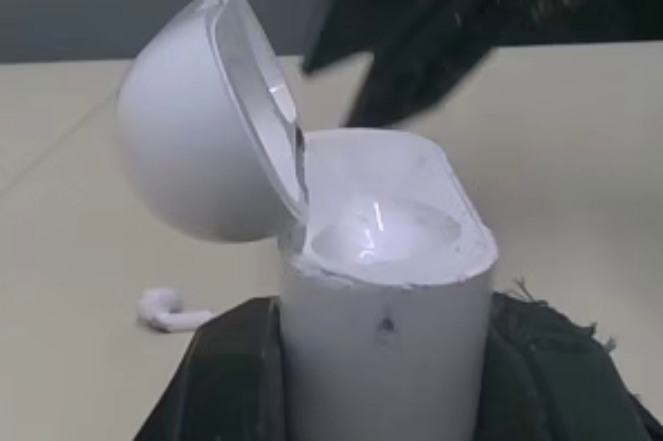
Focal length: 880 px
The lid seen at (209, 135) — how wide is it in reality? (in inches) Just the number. 0.7
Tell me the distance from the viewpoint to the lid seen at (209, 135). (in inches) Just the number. 3.2
